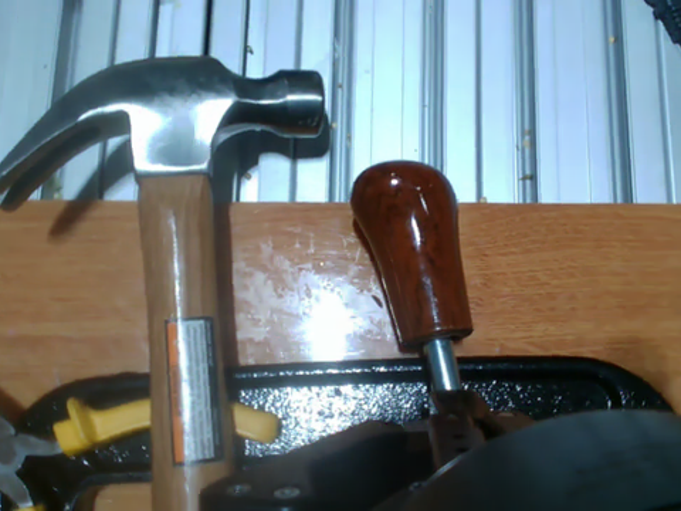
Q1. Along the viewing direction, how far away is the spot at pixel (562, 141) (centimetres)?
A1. About 31.3 centimetres.

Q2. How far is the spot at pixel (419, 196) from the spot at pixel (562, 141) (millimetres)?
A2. About 104 millimetres.

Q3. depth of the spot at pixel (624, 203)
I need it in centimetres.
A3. About 30.4 centimetres.

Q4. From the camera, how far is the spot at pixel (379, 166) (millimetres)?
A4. About 258 millimetres.

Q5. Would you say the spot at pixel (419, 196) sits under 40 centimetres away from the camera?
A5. Yes.

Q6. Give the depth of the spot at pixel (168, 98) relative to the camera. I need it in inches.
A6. About 9.9 inches.

